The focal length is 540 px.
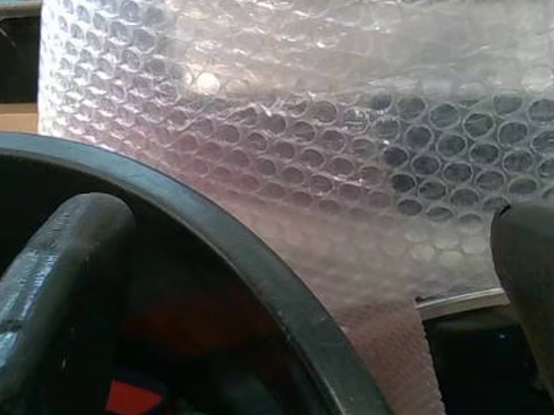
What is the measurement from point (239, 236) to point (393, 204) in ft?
0.194

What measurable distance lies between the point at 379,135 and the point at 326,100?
0.018 m

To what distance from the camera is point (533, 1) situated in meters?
0.123

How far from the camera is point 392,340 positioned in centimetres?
20.9

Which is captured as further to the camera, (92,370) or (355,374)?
(355,374)

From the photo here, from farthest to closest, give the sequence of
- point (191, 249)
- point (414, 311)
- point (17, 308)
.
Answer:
point (414, 311)
point (191, 249)
point (17, 308)

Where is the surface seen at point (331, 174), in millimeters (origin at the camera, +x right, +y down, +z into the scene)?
(17, -10, 166)

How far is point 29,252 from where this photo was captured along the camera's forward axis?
7.4 cm

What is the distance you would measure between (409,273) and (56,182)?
0.116 m

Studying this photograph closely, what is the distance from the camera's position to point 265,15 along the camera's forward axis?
14.3cm

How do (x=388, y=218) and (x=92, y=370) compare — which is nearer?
(x=92, y=370)

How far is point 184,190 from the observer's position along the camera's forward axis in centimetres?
13.8

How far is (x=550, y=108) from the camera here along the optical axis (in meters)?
0.138

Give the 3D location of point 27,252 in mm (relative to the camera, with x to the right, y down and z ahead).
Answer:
(-35, 6, 74)

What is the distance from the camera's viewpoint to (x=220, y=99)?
6.56 inches

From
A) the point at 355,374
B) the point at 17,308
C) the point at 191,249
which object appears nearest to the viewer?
the point at 17,308

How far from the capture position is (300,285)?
4.77 inches

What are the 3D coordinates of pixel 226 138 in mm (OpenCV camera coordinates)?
(-17, -23, 174)

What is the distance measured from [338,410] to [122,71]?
0.421 feet

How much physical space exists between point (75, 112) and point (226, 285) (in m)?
0.102

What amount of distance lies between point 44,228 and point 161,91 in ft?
0.325

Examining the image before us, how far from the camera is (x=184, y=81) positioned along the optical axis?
16.7cm

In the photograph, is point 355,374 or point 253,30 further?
point 253,30
